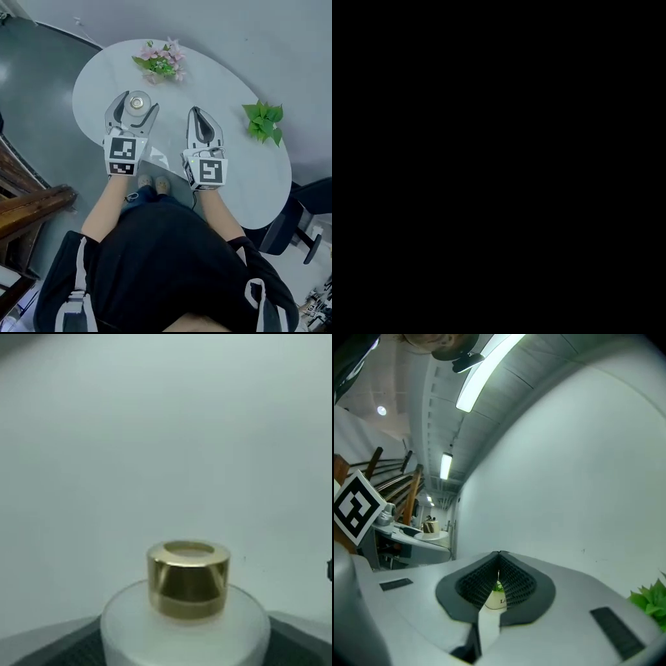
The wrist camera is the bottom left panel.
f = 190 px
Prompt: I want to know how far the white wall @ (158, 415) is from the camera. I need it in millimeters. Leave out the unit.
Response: 622

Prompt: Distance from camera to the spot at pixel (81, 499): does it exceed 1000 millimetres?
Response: No

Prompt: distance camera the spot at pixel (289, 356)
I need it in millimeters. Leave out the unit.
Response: 563

